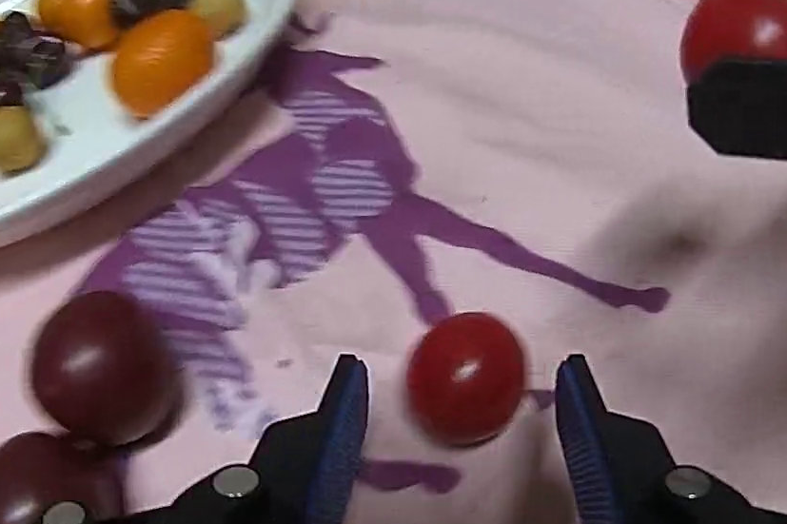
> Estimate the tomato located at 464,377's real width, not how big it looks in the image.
1.1 inches
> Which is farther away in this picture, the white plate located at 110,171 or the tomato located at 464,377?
the white plate
